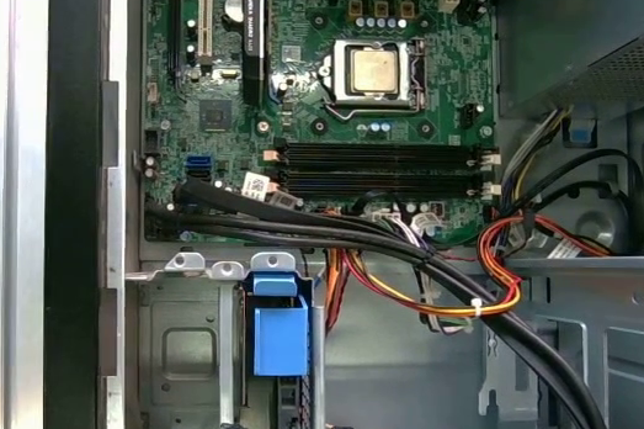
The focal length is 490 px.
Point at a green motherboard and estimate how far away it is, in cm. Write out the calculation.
Location: (376, 63)
Endpoints: (146, 94), (494, 96)
Size in the image = √((494 − 146)² + (96 − 94)²) = 348 px
Physical size ≈ 24.4 cm
Distance = focal length × physical size ÷ size in the image = 490 × 24.4 ÷ 348 = 34.4 cm
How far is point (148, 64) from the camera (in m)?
0.330
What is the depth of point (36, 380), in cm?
33.7
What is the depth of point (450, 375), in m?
0.353
